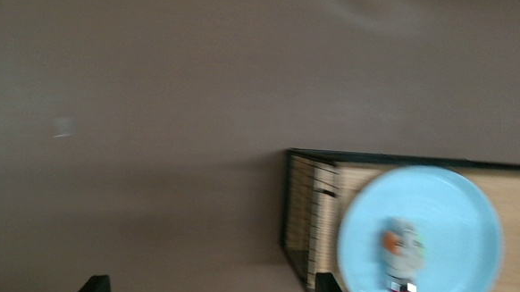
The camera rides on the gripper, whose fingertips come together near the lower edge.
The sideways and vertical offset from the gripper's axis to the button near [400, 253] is 19.3 cm right and 7.1 cm down.
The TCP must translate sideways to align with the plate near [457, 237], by 26.5 cm right.
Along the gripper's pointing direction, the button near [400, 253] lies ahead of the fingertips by 21.5 cm.
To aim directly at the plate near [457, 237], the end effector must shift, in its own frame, down.
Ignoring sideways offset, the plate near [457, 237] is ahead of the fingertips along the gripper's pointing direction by 23.1 cm.
